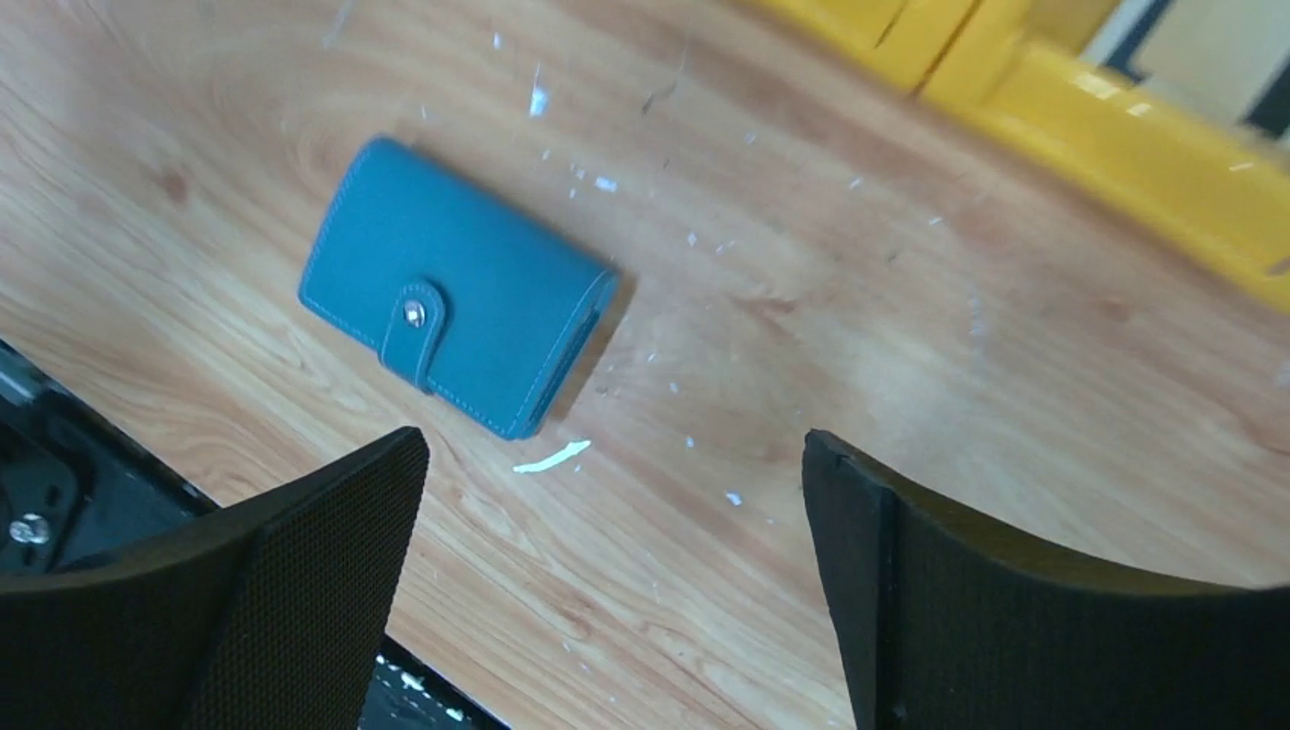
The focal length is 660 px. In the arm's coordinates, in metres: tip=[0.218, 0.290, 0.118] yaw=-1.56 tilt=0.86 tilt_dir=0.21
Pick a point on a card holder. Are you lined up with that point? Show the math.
Card holder: pixel (444, 280)
Where the gripper would land, going straight down: (682, 406)
Gap right in the picture ≈ -0.081 m
Gap up in the picture ≈ 0.045 m
Picture right, in the arm's axes = (cos(yaw), sin(yaw)) = (cos(-1.56), sin(-1.56)) = (0.011, -1.000)
Picture up, in the arm's axes = (-sin(yaw), cos(yaw)) = (1.000, 0.011)
Move = gap right * picture right + gap up * picture up = -0.081 * (0.011, -1.000) + 0.045 * (1.000, 0.011) = (0.044, 0.081) m
New position = tip + move = (0.218, 0.290) + (0.044, 0.081) = (0.262, 0.371) m
Length of the move = sqrt(0.044^2 + 0.081^2) = 0.092 m
Lined up (within 0.02 m)? 0.092 >= 0.02, so no
